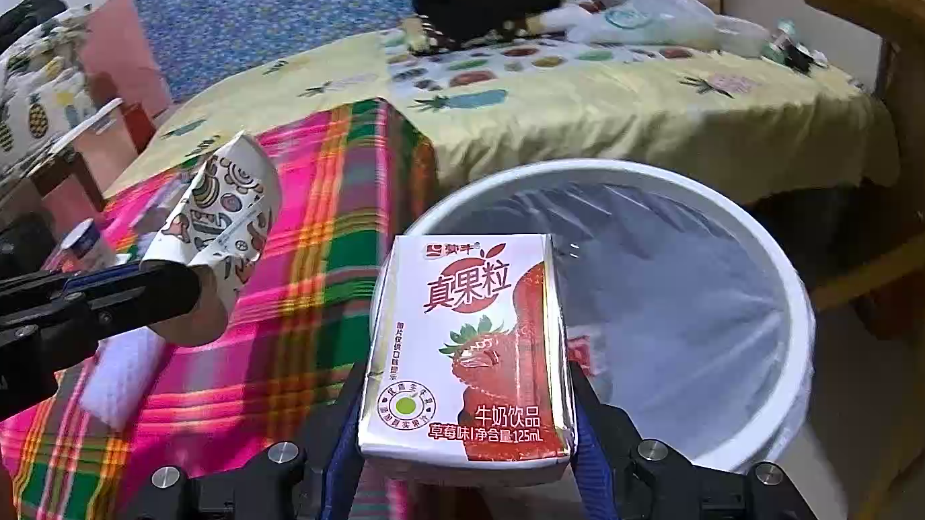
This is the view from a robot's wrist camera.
Tell me if the strawberry carton is wider than 0.08 metres. Return JSON.
=> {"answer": false}
Which has the lower depth value, the strawberry carton or the white trash bin? Return JSON.
=> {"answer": "strawberry carton"}
